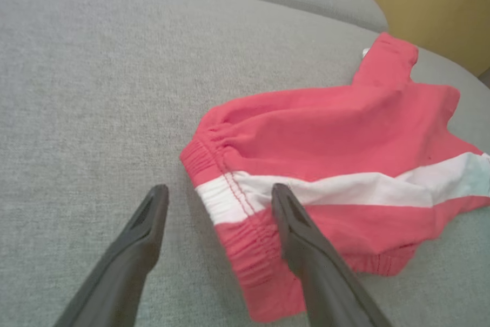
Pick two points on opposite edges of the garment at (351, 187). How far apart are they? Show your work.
True size ≈ 12.6 cm
Edges: (307, 88), (390, 275)
Size in pixels = √((390 − 307)² + (275 − 88)²) = 205 px
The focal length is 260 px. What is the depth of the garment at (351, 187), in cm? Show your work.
Depth = focal length × true size / size in pixels = 260 × 12.6 / 205 = 16.0 cm
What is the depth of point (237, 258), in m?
0.10
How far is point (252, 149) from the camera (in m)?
0.13
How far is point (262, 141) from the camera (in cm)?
13.7
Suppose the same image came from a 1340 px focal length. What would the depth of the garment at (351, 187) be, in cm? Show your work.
Depth = focal length × true size / size in pixels = 1340 × 12.6 / 205 = 82.4 cm
